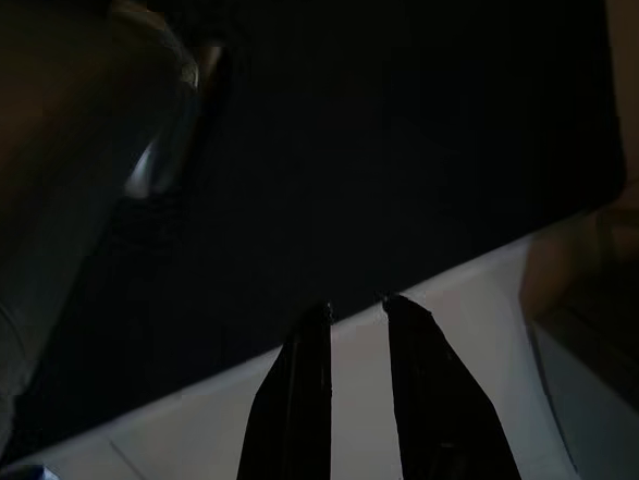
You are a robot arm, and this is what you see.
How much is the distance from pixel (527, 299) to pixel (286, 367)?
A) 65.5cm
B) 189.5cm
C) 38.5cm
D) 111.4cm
A) 65.5cm
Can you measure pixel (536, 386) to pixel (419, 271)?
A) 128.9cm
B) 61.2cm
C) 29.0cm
C) 29.0cm
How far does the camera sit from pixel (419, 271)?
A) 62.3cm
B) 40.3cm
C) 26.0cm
A) 62.3cm
